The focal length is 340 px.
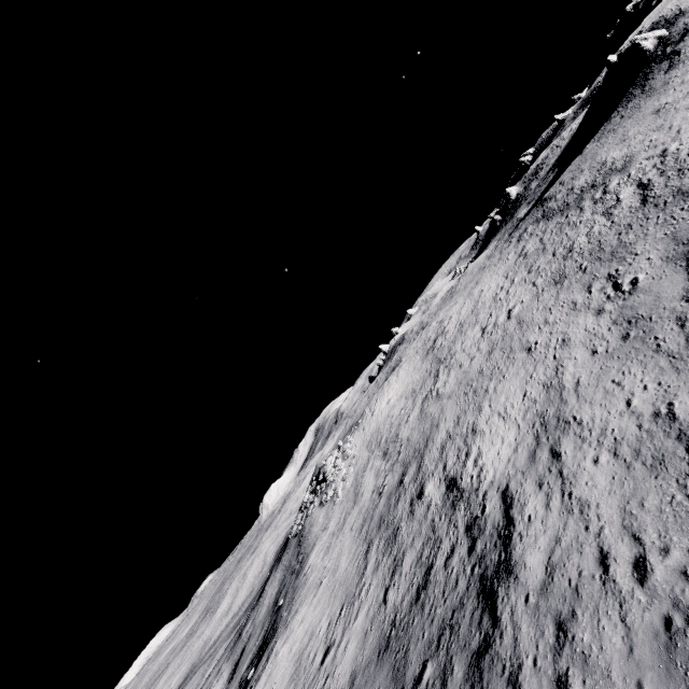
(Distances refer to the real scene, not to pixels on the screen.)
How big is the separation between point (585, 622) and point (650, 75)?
47773 mm

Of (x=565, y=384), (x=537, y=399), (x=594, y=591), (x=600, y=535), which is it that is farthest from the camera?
(x=537, y=399)

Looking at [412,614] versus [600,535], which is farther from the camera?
[412,614]

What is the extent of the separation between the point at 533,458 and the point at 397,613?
9618mm

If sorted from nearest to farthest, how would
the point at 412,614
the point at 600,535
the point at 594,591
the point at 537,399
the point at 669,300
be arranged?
the point at 594,591 < the point at 600,535 < the point at 669,300 < the point at 412,614 < the point at 537,399

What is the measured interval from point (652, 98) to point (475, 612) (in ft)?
138

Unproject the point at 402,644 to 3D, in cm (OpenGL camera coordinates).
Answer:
(239, -1246, -1431)

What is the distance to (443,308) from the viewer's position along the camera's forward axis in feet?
197

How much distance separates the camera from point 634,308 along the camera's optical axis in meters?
15.6

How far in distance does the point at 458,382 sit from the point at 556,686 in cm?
2123

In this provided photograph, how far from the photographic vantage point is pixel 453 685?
10.8m

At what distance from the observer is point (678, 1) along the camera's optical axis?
34.5m

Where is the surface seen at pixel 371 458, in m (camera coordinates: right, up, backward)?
(2.80, -11.57, -35.09)

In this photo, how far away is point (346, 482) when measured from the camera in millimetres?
36906

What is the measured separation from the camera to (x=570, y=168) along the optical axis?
4006 centimetres

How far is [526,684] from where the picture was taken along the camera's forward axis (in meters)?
8.84

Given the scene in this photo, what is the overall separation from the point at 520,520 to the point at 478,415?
9.34 metres

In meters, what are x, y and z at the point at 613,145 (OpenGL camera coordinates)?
(24.66, 18.23, -31.62)

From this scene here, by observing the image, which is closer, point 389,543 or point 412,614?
point 412,614

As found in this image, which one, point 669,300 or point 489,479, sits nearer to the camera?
point 669,300

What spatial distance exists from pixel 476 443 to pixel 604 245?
585 inches

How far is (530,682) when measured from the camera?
881cm

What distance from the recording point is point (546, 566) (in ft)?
35.4
